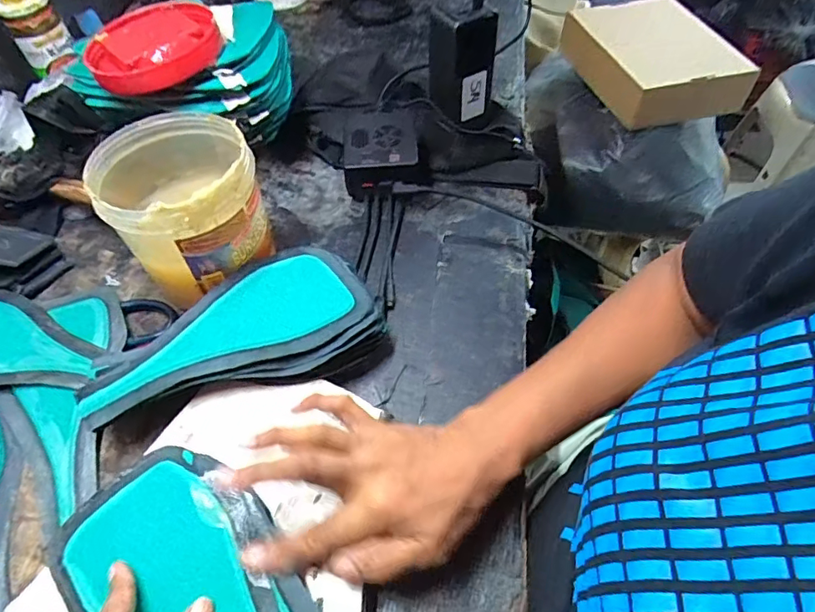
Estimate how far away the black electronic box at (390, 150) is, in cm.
53.8
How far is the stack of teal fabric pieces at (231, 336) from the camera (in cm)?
41.6
